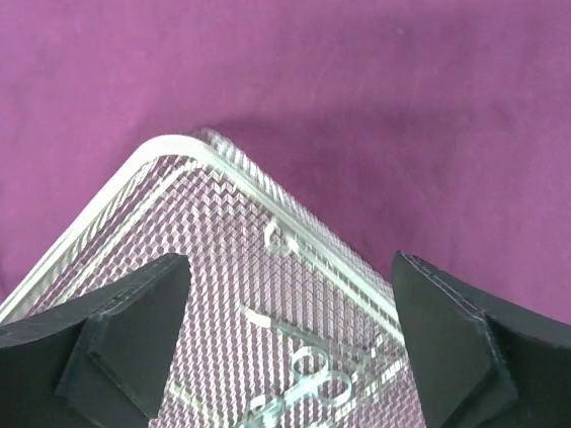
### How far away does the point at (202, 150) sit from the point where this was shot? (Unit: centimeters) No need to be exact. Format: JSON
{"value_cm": 18}

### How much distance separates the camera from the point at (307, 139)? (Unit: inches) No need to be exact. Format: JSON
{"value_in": 9}

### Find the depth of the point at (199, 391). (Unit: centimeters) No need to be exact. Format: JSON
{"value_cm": 30}

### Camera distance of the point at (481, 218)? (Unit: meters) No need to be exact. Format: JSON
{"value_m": 0.26}

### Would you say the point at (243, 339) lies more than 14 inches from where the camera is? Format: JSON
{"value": false}

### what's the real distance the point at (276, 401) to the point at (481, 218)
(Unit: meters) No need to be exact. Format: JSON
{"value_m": 0.20}

